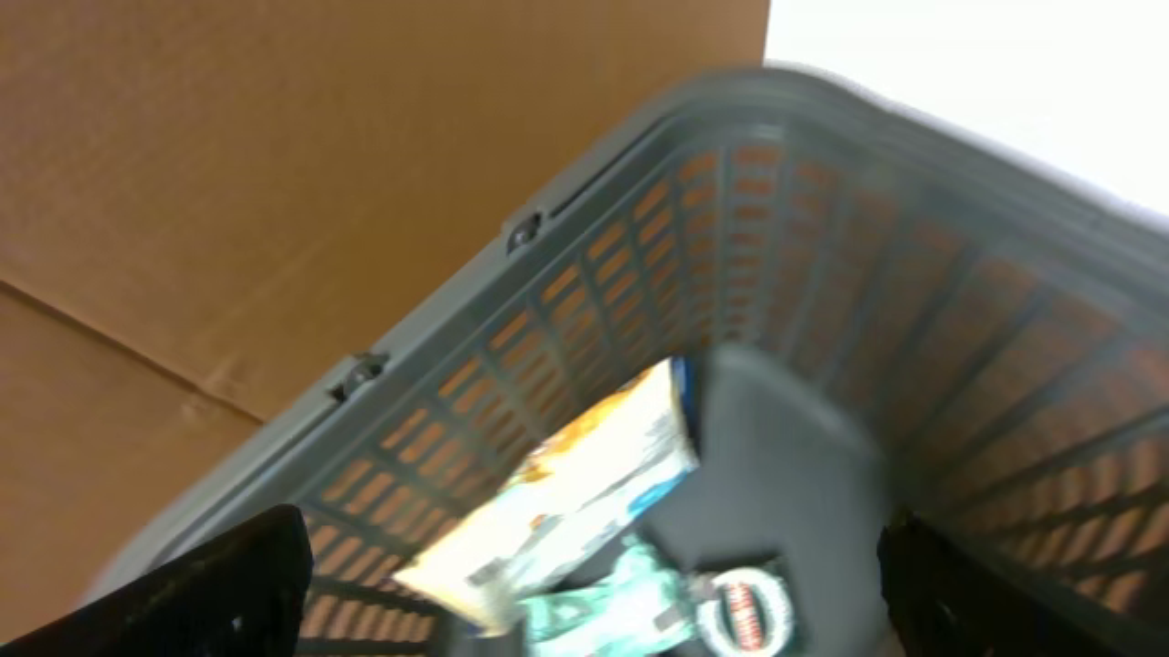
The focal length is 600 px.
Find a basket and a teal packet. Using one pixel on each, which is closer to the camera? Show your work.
Basket: at (916, 291), depth: about 33.7 cm
Teal packet: at (623, 617), depth: about 39.7 cm
Compare the depths: 33.7 < 39.7
Answer: basket
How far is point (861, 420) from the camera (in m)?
0.451
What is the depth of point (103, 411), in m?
0.339
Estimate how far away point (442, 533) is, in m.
0.381
